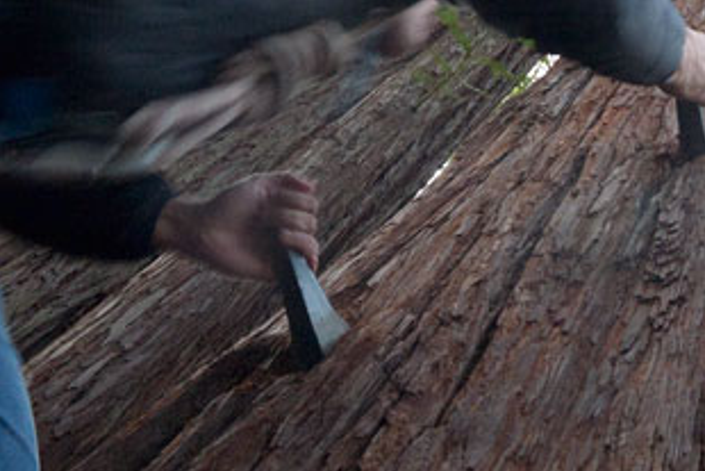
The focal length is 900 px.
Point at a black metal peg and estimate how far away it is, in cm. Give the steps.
Pixel: (308, 310)
Edge pixels: (289, 251), (319, 360)
Apparent size = √((319 − 289)² + (360 − 251)²) = 113 px
True size ≈ 13.0 cm
Depth = focal length × true size ÷ apparent size = 900 × 13.0 ÷ 113 = 103.5 cm
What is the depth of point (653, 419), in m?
0.882
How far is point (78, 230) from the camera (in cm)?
121.3
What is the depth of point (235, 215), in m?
1.194
